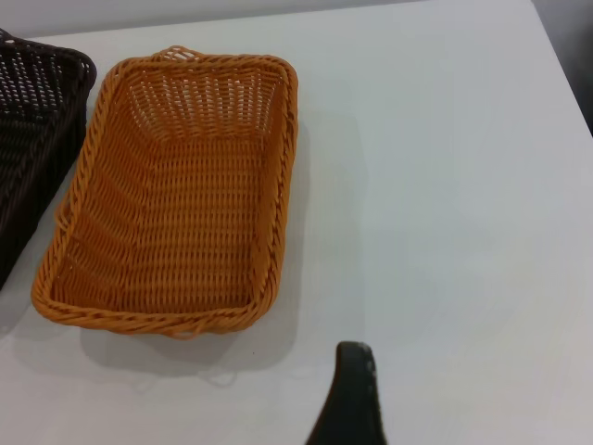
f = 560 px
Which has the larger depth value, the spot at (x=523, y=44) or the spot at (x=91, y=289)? Seen from the camera, of the spot at (x=523, y=44) and the spot at (x=91, y=289) the further one is the spot at (x=523, y=44).
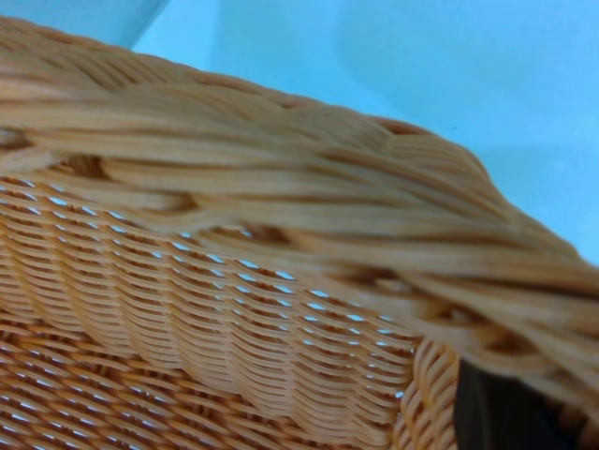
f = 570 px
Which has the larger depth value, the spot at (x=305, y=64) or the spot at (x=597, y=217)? Seen from the camera, of the spot at (x=305, y=64) and the spot at (x=597, y=217) the further one is the spot at (x=305, y=64).
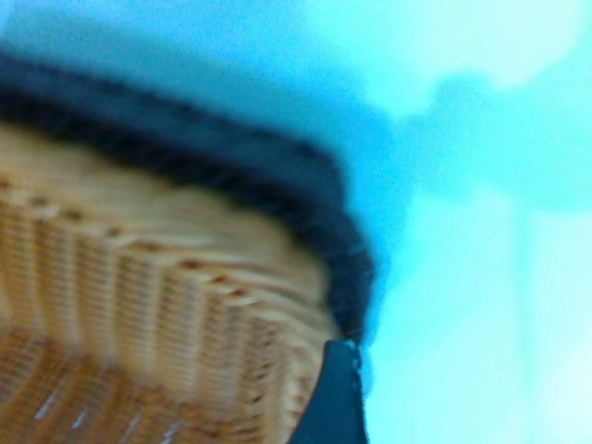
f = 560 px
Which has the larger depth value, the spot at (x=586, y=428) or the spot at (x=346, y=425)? Seen from the camera, of the spot at (x=586, y=428) and the spot at (x=346, y=425) the further one is the spot at (x=586, y=428).
